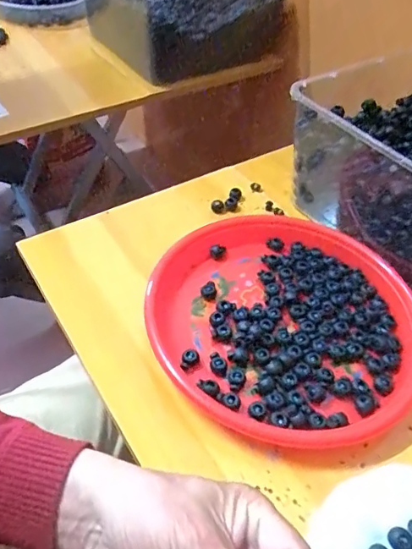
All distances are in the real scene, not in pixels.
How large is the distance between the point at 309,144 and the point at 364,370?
0.809 ft

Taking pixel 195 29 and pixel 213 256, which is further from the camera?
pixel 195 29

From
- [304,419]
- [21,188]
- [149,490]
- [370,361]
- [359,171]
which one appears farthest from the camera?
[21,188]

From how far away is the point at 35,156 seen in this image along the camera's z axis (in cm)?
116.3

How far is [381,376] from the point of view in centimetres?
42.5

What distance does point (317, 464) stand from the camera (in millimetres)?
384

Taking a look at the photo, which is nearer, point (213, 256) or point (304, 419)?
point (304, 419)

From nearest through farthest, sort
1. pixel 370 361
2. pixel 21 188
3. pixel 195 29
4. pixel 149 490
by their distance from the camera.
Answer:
pixel 149 490
pixel 370 361
pixel 195 29
pixel 21 188

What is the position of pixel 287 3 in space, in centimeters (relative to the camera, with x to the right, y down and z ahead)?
(14.1, -47.1, 82.2)

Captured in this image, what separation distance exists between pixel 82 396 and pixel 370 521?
25.6 cm

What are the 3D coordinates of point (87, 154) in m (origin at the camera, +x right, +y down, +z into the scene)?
(-0.302, -0.306, 1.180)

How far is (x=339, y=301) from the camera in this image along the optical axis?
477 millimetres

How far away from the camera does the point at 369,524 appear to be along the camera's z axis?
345 mm

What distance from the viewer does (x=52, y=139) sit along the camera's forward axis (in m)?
1.136

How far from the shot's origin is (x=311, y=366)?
0.422m

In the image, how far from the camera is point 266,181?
2.049ft

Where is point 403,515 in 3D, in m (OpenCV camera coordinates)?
(0.140, 0.171, 0.348)

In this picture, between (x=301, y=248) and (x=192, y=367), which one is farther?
(x=301, y=248)

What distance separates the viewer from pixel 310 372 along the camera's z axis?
418 millimetres

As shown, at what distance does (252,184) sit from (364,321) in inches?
9.23

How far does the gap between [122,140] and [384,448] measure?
134.9cm

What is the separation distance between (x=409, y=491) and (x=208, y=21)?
0.741m

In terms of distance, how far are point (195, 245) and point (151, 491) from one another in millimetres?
290
